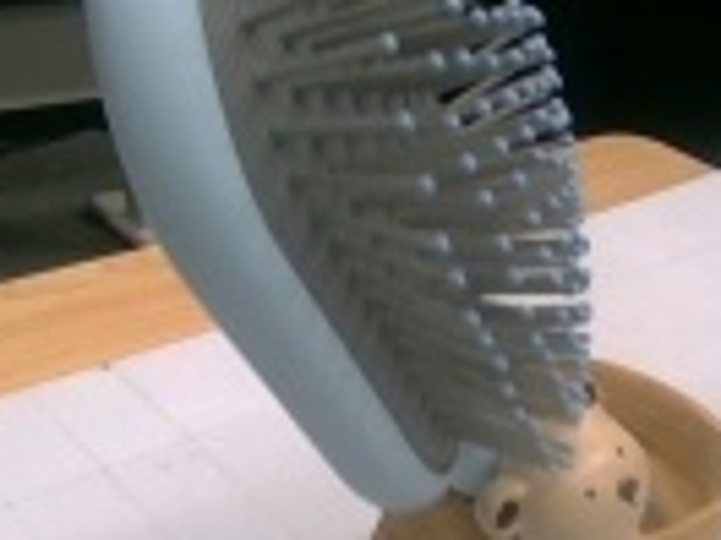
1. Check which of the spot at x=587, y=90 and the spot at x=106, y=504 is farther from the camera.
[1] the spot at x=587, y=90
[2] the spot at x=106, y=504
[1] the spot at x=587, y=90
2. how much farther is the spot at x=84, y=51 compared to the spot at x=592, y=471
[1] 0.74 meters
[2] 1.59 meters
[2] 1.59 meters
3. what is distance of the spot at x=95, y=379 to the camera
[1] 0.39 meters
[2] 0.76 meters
[1] 0.39 meters
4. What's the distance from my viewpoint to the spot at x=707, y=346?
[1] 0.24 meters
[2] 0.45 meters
[2] 0.45 meters
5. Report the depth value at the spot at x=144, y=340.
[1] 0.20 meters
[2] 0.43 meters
[2] 0.43 meters
